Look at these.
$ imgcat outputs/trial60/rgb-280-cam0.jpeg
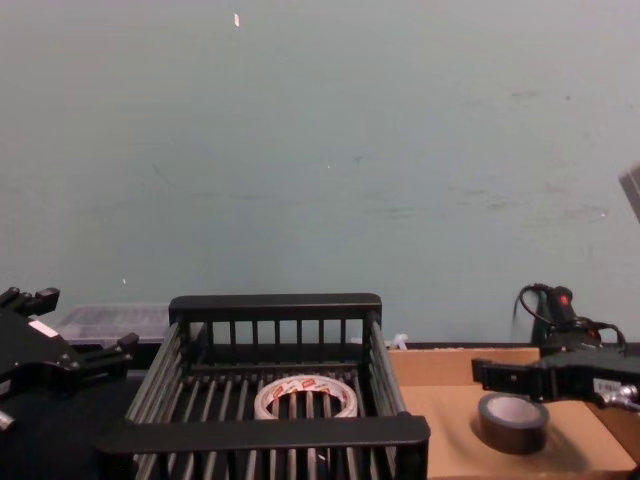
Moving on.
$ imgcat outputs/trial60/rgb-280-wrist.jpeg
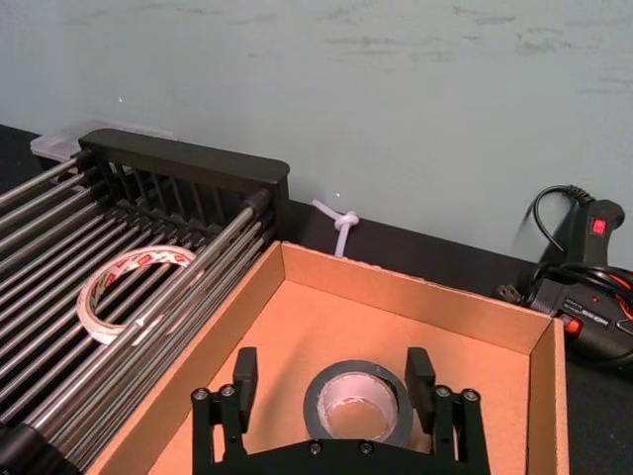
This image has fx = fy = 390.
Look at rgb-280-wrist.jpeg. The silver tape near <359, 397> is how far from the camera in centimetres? 23.8 centimeters
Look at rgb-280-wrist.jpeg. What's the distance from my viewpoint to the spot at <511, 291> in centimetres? 28.5 centimeters
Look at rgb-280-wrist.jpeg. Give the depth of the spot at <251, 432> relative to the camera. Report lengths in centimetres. 22.8 centimeters
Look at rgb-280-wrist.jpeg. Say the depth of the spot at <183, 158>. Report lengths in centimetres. 31.4 centimeters
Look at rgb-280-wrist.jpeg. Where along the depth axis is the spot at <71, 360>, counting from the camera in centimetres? 25.9 centimeters
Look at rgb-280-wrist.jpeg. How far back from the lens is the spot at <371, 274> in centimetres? 27.8 centimeters
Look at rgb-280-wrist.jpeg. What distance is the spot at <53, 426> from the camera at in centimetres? 16.3 centimeters
